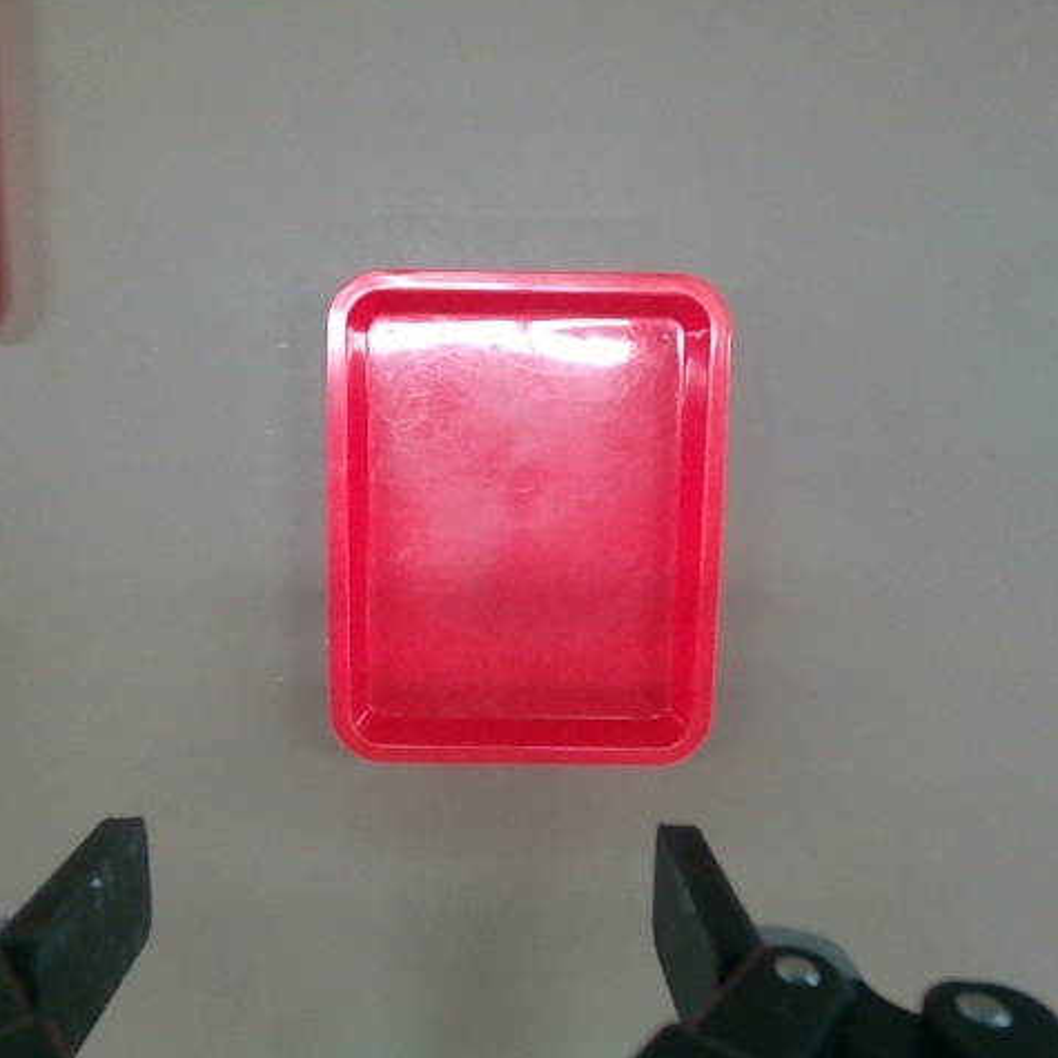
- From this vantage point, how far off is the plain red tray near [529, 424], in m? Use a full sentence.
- The plain red tray near [529, 424] has a depth from the camera of 0.597 metres.
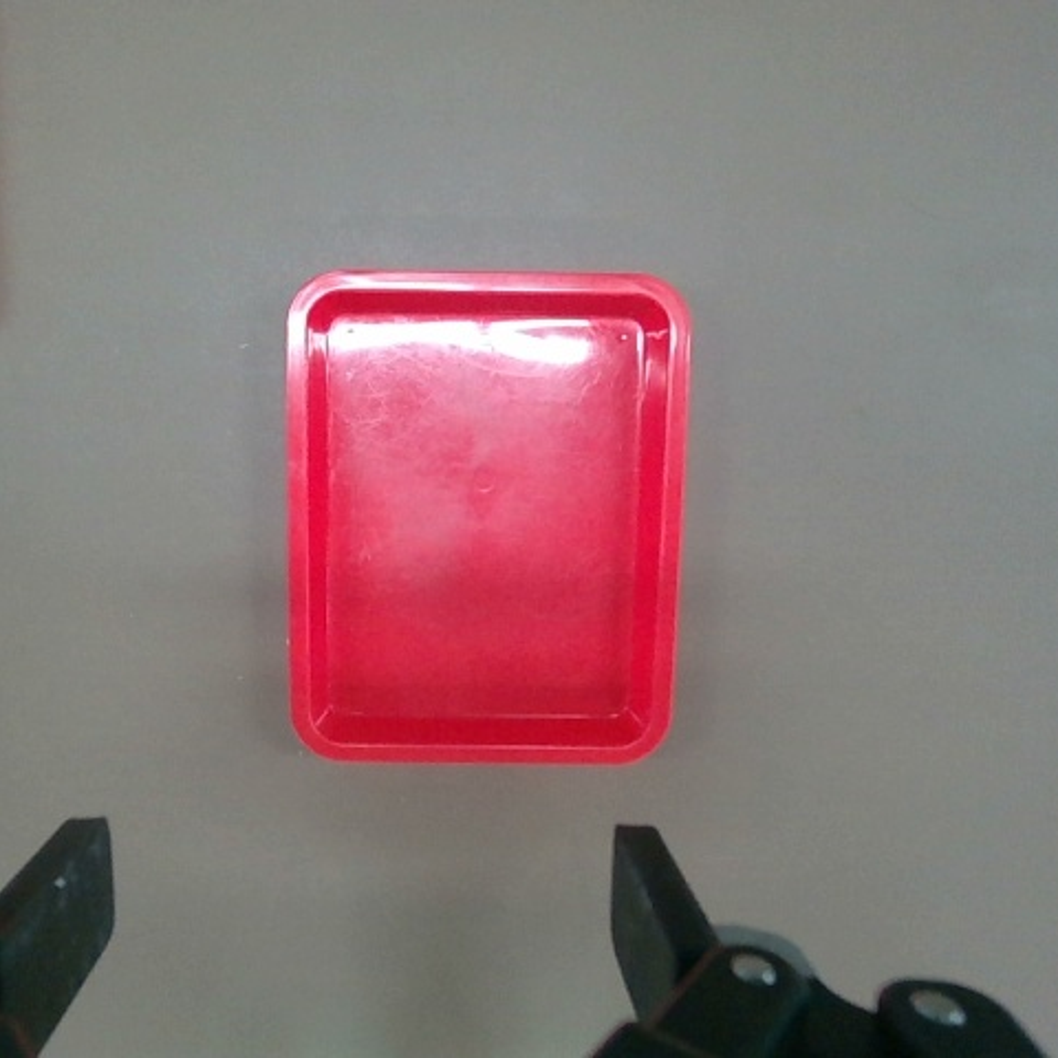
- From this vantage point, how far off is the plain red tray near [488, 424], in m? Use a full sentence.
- The plain red tray near [488, 424] has a depth from the camera of 0.592 metres.
